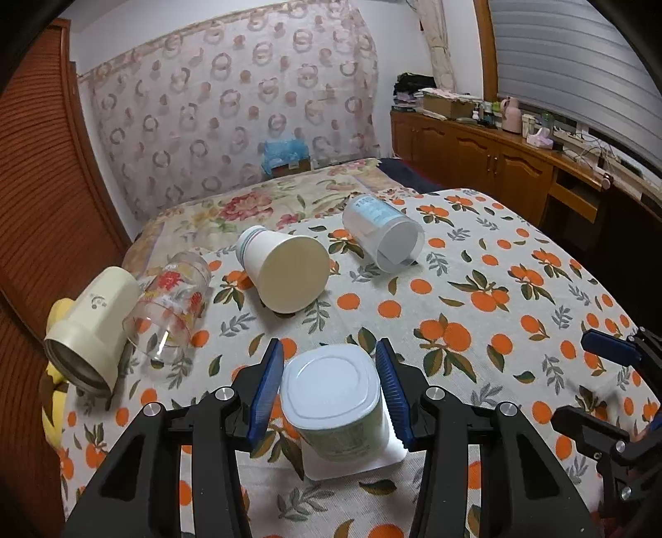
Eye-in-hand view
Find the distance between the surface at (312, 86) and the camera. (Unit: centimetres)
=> Estimated at 156.1 cm.
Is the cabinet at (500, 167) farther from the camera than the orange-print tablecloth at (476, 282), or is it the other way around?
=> It's the cabinet.
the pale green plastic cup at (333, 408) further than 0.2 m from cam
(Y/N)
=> N
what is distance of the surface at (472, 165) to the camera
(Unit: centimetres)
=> About 127.9 cm.
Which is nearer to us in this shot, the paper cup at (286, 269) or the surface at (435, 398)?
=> The surface at (435, 398), by the look of it.
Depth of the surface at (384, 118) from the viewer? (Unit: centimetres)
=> Close to 189.1 cm.
